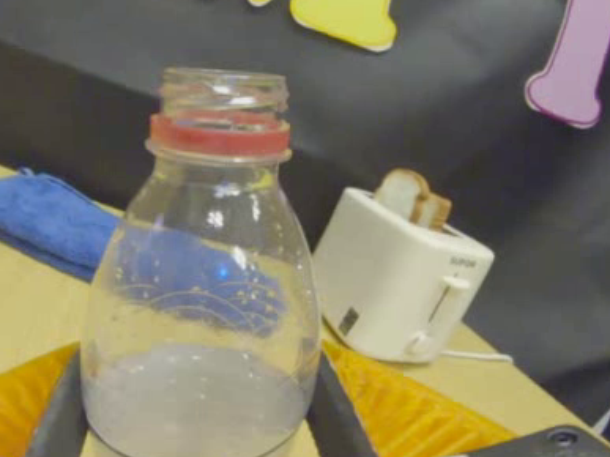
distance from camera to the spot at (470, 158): 684 mm
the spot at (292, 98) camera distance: 642 mm
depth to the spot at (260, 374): 110 mm
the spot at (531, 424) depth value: 468 mm
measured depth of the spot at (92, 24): 584 mm
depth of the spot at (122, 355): 105 mm
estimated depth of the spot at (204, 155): 102 mm
